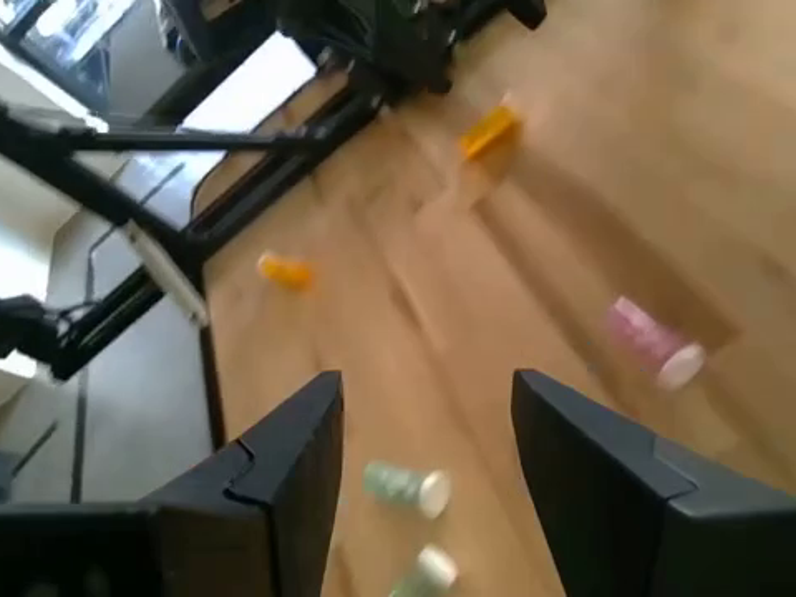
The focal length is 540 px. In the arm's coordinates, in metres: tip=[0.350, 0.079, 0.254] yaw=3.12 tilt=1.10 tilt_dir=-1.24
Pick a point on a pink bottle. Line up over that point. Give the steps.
Pink bottle: at (670, 355)
Where the gripper would land: (686, 572)
Offset right in the picture: about 0.028 m, after correcting for the viewing angle (in raw pixels, the point is left of the landing spot)
Offset up in the picture: about 0.122 m
Picture right, in the arm's axes = (cos(yaw), sin(yaw)) = (cos(3.12), sin(3.12)) = (-1.000, 0.022)
Picture up, in the arm's axes = (-sin(yaw), cos(yaw)) = (-0.022, -1.000)
Move = offset right * picture right + offset up * picture up = 0.028 * (-1.000, 0.022) + 0.122 * (-0.022, -1.000) = (-0.031, -0.121) m
New position = tip + move = (0.350, 0.079) + (-0.031, -0.121) = (0.319, -0.042) m
Length of the move = sqrt((-0.031)^2 + (-0.121)^2) = 0.125 m
Lined up to begin with (within 0.02 m)? 0.125 >= 0.02, so no
